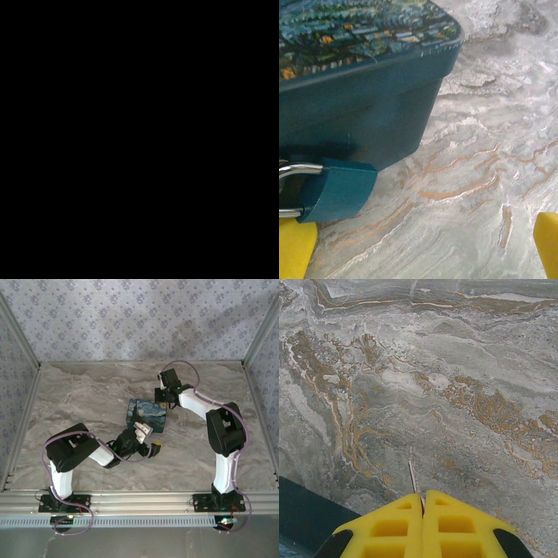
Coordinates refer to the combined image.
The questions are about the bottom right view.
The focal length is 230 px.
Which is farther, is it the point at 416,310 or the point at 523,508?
the point at 416,310

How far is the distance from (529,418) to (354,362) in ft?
0.49

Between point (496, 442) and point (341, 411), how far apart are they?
125 mm

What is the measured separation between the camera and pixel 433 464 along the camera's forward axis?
16.9 centimetres

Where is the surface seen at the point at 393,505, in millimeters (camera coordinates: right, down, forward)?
(-9, 31, 79)

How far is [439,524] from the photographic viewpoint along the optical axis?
0.231 ft

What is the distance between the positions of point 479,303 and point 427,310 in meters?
0.04

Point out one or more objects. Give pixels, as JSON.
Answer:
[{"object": "thin key", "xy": [414, 477]}]

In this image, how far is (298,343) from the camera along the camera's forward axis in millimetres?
211

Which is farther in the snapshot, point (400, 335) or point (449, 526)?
point (400, 335)

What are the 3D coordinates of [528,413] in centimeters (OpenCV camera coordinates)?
(8.1, -0.4, 16.6)

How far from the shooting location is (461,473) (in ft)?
0.54

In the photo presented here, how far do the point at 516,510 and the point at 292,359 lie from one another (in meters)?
0.22

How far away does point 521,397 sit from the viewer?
0.17 metres

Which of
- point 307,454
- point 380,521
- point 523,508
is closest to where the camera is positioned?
point 380,521

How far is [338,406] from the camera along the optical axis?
0.19 metres

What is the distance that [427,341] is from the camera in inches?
7.51

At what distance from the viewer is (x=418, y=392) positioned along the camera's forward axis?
18.3 centimetres
